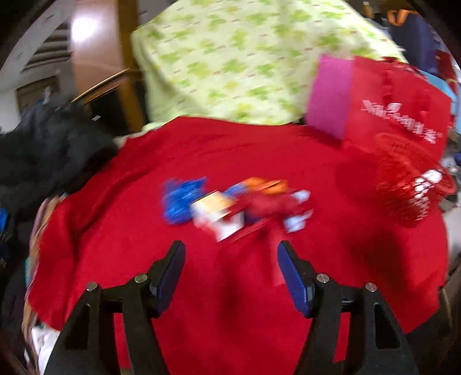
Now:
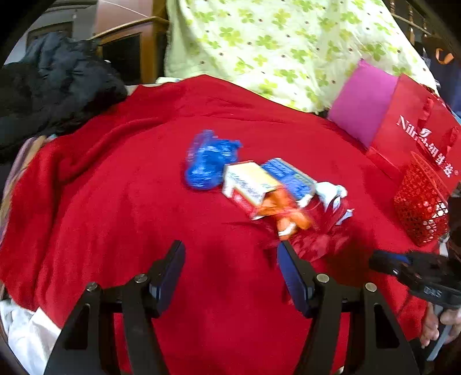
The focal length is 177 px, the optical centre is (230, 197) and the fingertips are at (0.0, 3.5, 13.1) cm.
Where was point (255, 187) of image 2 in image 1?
[211, 215]
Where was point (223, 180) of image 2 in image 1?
[193, 214]
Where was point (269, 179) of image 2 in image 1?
[225, 205]
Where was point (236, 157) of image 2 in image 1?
[199, 193]
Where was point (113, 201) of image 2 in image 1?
[117, 242]
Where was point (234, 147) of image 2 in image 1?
[197, 185]
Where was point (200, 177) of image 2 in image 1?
[173, 215]
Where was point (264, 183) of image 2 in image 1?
[221, 209]
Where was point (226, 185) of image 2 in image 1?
[195, 217]
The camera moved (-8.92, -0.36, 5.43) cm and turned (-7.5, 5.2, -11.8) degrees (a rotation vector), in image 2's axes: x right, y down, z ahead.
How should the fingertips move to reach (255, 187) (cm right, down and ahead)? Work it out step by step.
In image 1: (211, 215)
Lens distortion: small
With the camera's turn undone = (211, 215) rotated by (7.5, -5.2, 11.8) degrees = (194, 186)
Disparity in x = 194 - 255 = -61 px
Pixels from centre = 194 - 230 = -36 px
Depth = (focal length · move right - pixels from centre · move ahead) / disparity = (177 · (-8.92) - (-36) · 5.43) / (-61) = (-1578.84 - (-195.48)) / (-61) = -1383.36 / (-61) = 22.7 cm
Right of the camera = (x - centre x) · depth / focal length = (255 - 230) · 22.7 / 177 = 3.2 cm
Down from the camera = (y - centre y) · depth / focal length = (187 - 197) · 22.7 / 177 = -1.3 cm
Offset = (right, down, depth) - fingertips = (3.2, -1.3, 22.7) - (0.0, 3.5, 13.1) = (3.2, -4.8, 9.6) cm
Is that point where the fingertips would close? no
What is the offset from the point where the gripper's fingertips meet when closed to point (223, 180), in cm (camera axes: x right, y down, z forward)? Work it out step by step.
In image 1: (193, 214)
Lens distortion: small
With the camera's turn undone = (193, 214) rotated by (7.5, -5.2, 11.8) degrees = (176, 181)
Disparity in x = 176 - 223 = -47 px
Pixels from centre = 176 - 230 = -54 px
Depth = (focal length · move right - pixels from centre · move ahead) / disparity = (177 · (-8.92) - (-54) · 5.43) / (-47) = (-1578.84 - (-293.22)) / (-47) = -1285.62 / (-47) = 27.4 cm
Right of the camera = (x - centre x) · depth / focal length = (223 - 230) · 27.4 / 177 = -1.1 cm
Down from the camera = (y - centre y) · depth / focal length = (180 - 197) · 27.4 / 177 = -2.6 cm
Offset = (right, down, depth) - fingertips = (-1.1, -2.6, 27.4) - (0.0, 3.5, 13.1) = (-1.1, -6.1, 14.3) cm
Is that point where the fingertips would close? no
